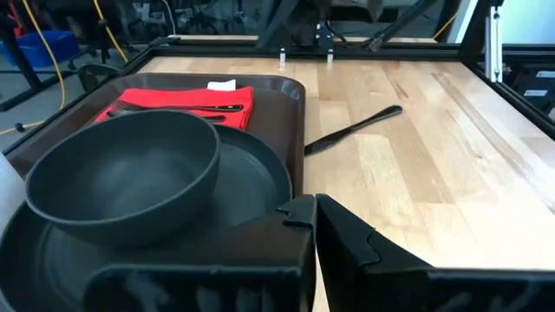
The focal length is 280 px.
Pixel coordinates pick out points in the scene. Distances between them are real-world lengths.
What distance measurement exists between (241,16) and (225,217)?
357.8 cm

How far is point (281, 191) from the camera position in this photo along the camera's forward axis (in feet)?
0.931

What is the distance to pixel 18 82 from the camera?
2495 mm

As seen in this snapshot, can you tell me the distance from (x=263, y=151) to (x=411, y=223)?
0.573 feet

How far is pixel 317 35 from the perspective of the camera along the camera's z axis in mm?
637

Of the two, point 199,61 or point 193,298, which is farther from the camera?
point 199,61

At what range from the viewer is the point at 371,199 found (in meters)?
0.309

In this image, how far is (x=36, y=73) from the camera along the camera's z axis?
2548mm

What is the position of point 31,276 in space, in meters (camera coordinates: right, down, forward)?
(-0.199, 0.094, 0.223)

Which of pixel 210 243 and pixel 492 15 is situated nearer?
pixel 210 243

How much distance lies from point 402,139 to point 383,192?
0.385ft

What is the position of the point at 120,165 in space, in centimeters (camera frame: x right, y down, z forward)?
(-16.3, 0.6, 28.4)

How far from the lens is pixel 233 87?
478mm

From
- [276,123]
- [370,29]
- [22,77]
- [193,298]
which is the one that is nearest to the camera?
[193,298]

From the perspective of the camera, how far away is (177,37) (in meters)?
0.709

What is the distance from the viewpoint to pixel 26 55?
249.0 cm

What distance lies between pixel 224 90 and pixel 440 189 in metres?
0.353

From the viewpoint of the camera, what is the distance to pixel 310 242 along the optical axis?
6.5 centimetres

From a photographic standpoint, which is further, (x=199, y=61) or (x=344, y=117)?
(x=199, y=61)

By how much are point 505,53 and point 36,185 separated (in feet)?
2.758

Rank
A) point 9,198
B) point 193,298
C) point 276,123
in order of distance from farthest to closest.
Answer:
point 276,123 > point 9,198 > point 193,298

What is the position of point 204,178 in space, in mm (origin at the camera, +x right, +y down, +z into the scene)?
(-58, 15, 215)

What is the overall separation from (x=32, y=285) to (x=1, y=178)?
0.099 m
